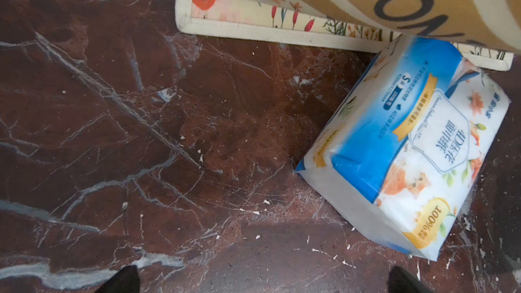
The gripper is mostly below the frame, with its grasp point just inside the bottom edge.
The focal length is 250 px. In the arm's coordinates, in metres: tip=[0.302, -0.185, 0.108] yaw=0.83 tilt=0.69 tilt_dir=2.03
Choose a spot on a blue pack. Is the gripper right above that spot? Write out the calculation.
Blue pack: at (406, 147)
Where the gripper would land: (230, 234)
Error right in the picture ~ 0.096 m
Error up in the picture ~ 0.055 m
Picture right, in the arm's axes = (cos(yaw), sin(yaw)) = (cos(0.83), sin(0.83)) = (0.675, 0.738)
Picture up, in the arm's axes = (-sin(yaw), cos(yaw)) = (-0.738, 0.675)
Move = error right * picture right + error up * picture up = 0.096 * (0.675, 0.738) + 0.055 * (-0.738, 0.675) = (0.024, 0.108) m
Goal = tip + move = (0.302, -0.185) + (0.024, 0.108) = (0.326, -0.077) m
Length of the move = sqrt(0.024**2 + 0.108**2) = 0.111 m
Lined up (within 0.02 m)? 0.111 >= 0.02, so no
